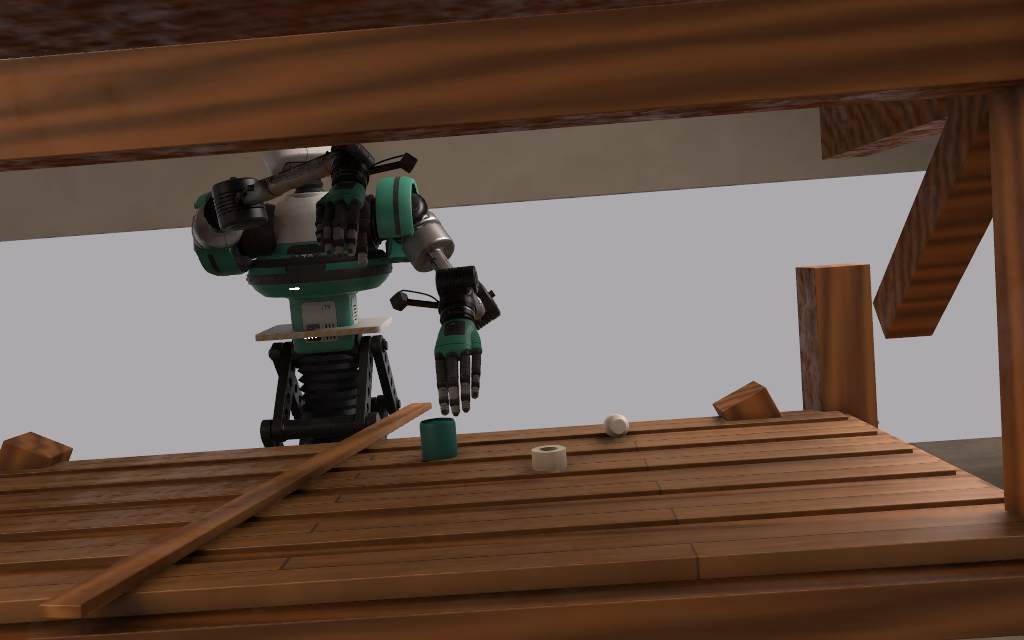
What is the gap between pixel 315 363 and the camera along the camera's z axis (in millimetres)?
2087

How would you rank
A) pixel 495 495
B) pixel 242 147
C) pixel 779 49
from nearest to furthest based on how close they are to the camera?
pixel 779 49, pixel 242 147, pixel 495 495

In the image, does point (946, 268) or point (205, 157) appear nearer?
point (946, 268)

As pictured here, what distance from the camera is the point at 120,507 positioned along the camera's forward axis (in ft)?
4.431

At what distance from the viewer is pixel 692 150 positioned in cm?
476.5

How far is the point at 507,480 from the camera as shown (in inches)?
52.71

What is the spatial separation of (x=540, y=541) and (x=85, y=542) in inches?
23.16

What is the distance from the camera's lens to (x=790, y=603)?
889 mm

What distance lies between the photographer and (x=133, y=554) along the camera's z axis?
1.031 metres

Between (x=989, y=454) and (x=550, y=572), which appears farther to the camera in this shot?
(x=989, y=454)

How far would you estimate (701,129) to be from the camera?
4.756 meters

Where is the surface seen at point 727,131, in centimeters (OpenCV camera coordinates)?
(113.0, -98.9, 475.4)

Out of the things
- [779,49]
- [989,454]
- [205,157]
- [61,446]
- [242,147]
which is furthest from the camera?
[205,157]

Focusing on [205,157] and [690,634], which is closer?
[690,634]

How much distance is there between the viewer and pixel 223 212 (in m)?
1.768

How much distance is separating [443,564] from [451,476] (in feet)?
1.313

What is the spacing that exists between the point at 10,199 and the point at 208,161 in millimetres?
1096

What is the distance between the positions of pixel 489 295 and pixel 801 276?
613mm

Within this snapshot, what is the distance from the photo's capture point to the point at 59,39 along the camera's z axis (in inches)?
45.36

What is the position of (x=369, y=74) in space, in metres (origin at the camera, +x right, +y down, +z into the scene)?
(-0.141, -0.242, 0.895)

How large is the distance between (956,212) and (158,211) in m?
4.474

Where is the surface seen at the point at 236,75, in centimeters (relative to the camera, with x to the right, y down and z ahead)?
(-27.3, -24.2, 89.8)

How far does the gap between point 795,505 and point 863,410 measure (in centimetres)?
64.3
